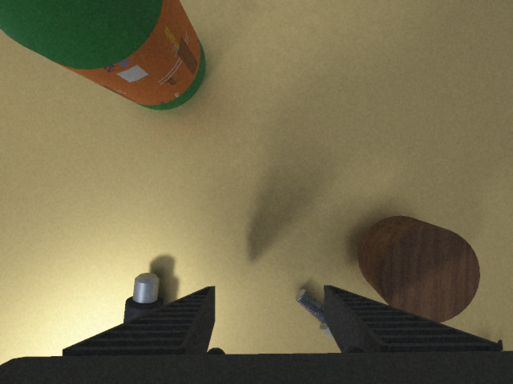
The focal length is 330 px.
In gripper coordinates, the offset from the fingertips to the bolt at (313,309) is 2.4 centimeters to the right, 0.9 centimeters down and 1.8 centimeters forward.
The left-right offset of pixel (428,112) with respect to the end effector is 8.4 centimeters to the right.
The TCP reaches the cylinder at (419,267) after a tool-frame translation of 6.5 centimeters to the right, 1.8 centimeters up and 1.0 centimeters back.
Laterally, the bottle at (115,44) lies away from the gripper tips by 4.6 centimeters to the left.
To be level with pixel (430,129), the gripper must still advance 1.9 centimeters.
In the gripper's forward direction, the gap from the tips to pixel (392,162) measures 2.1 centimeters.
